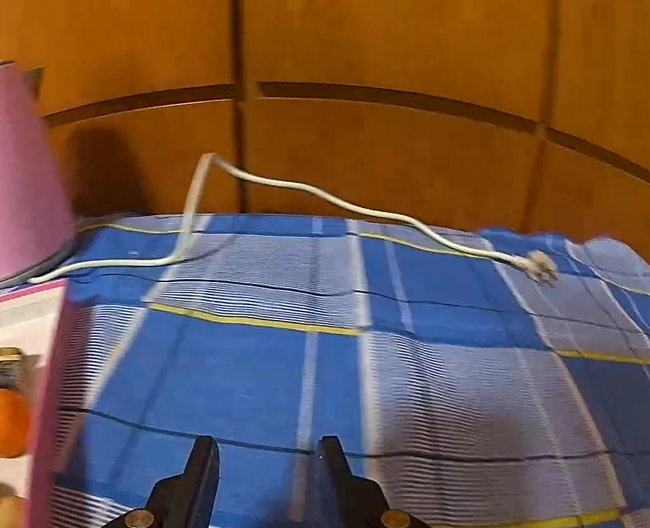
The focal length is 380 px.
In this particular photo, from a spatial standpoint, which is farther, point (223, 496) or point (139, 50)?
point (139, 50)

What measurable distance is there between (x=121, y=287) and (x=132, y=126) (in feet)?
0.818

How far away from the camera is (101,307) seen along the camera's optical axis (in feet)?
0.885

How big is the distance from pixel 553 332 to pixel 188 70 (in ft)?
1.568

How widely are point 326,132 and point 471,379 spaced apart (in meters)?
0.325

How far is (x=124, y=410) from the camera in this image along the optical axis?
0.621 ft

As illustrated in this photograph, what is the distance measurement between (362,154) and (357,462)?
1.201 feet

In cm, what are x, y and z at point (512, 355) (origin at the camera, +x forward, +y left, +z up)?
(27.4, -15.2, -6.5)

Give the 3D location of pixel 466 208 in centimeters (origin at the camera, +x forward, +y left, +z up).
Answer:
(48.7, -18.9, 8.0)

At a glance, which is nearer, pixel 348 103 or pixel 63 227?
pixel 63 227

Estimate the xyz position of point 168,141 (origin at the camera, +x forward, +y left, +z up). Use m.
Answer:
(0.441, 0.189, 0.164)

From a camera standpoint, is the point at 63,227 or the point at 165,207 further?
the point at 165,207

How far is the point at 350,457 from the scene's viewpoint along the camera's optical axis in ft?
0.609

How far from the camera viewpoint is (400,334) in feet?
0.930

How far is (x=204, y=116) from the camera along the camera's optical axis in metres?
0.431

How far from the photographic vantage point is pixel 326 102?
43.0 cm

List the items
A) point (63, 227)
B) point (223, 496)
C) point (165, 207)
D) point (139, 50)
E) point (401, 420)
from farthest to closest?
point (165, 207) > point (139, 50) > point (63, 227) > point (401, 420) > point (223, 496)

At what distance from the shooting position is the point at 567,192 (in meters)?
0.468

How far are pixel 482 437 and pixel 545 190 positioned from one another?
401 millimetres

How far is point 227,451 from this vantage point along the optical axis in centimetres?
17.9

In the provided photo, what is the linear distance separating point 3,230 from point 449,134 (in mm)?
506

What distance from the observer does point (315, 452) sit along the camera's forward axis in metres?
0.187

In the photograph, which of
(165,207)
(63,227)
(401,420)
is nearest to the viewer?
(401,420)
